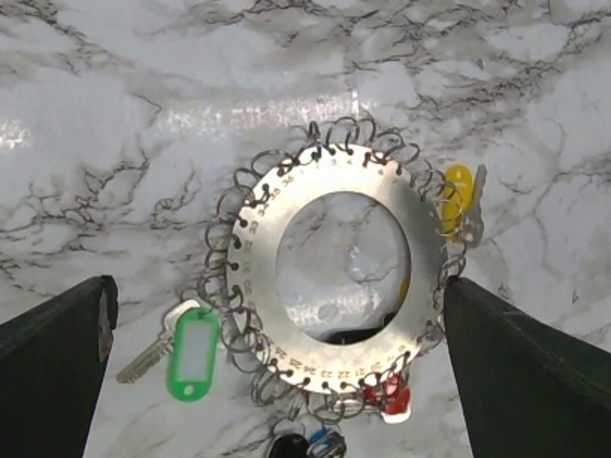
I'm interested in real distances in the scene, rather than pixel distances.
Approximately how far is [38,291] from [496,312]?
0.727 feet

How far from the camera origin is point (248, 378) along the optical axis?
0.317 m

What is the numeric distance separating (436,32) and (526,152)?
0.345ft

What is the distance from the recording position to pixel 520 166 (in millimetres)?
393

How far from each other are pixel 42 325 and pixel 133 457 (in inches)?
8.26

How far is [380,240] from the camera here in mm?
348

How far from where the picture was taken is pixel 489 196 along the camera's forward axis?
15.08 inches

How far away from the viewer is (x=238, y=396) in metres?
0.314

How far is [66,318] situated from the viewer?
0.391ft

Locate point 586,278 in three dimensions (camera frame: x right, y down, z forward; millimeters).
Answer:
(205, 36, 427)

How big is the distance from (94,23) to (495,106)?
0.816 ft

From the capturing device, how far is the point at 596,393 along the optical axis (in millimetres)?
78

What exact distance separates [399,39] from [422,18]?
0.86 inches

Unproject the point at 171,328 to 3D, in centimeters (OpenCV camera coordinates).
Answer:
(-6.8, 5.0, 29.6)

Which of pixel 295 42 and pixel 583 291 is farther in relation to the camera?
pixel 583 291

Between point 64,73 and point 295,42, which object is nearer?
point 64,73

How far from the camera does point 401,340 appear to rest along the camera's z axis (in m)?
0.347

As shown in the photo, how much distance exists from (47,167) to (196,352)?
11.6 cm

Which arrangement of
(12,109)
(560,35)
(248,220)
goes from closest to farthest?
(12,109), (248,220), (560,35)

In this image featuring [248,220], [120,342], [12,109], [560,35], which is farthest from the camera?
[560,35]

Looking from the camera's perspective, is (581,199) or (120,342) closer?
(120,342)

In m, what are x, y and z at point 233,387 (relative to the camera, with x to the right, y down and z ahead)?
(-0.038, 0.084, 0.313)

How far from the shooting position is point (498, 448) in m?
0.111
